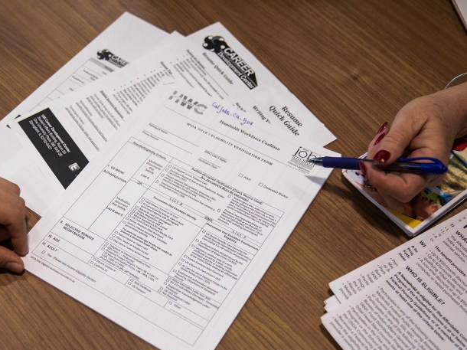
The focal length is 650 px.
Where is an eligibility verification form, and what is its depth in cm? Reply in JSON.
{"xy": [176, 220], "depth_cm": 67.4}
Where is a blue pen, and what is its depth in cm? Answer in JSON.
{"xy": [390, 168], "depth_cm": 66.3}
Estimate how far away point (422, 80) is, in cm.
77.4
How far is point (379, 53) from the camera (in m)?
0.798
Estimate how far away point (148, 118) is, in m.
0.739
